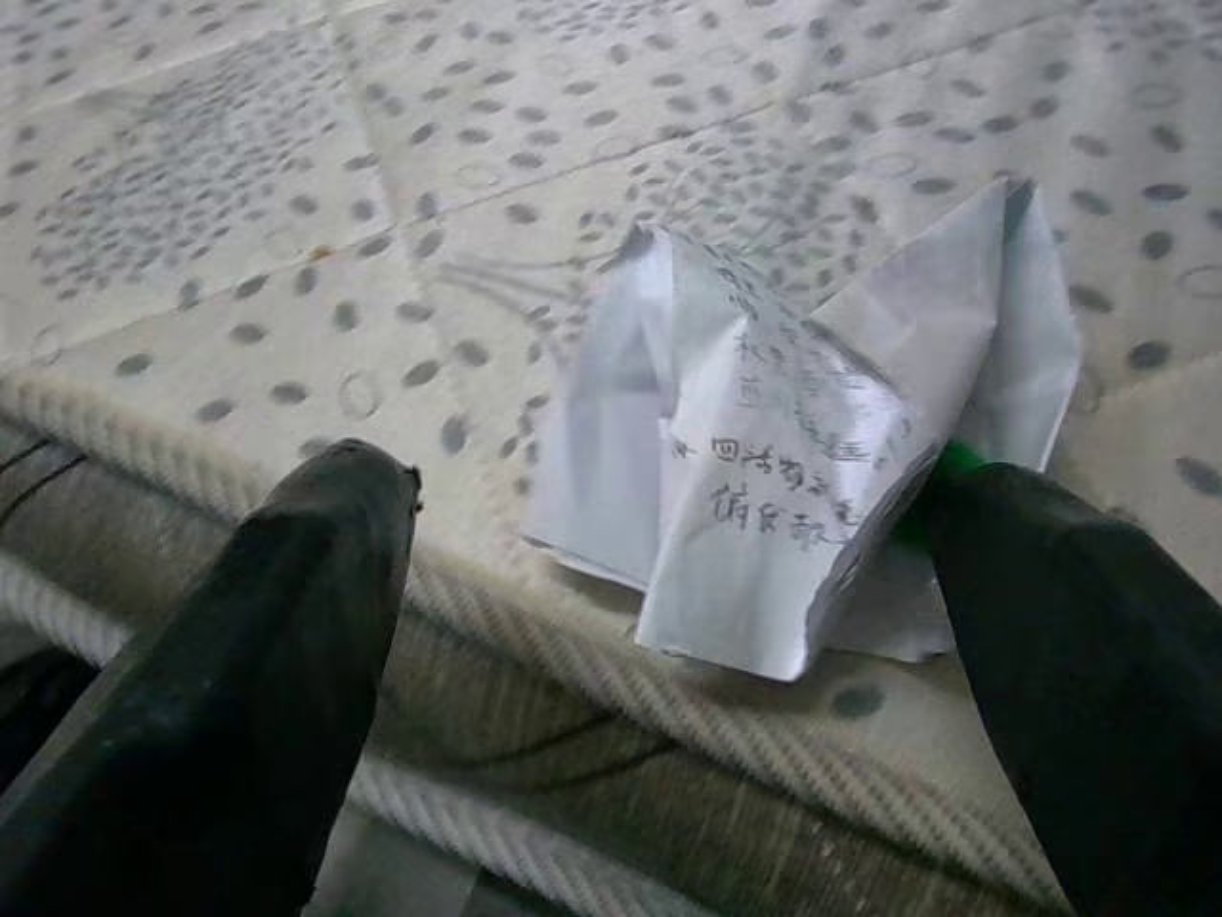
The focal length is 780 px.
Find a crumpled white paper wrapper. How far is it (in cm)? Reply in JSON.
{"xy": [802, 480], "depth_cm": 10.4}
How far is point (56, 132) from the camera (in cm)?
22.6
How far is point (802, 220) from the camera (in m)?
0.17
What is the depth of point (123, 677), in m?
0.06
